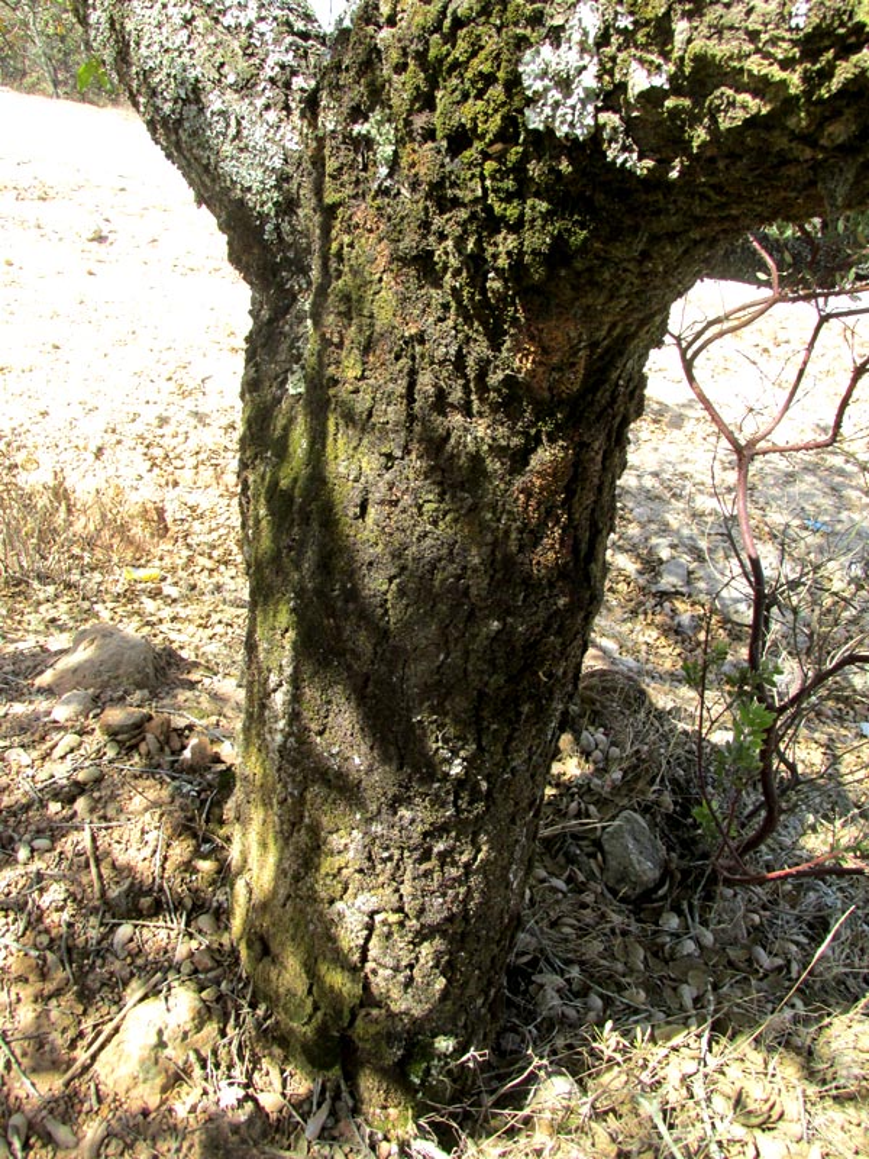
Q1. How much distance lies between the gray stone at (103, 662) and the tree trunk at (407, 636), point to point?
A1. 0.68 m

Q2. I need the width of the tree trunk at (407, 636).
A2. 0.29 m

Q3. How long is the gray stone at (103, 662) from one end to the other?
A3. 0.16 m

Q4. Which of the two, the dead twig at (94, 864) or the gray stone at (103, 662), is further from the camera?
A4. the gray stone

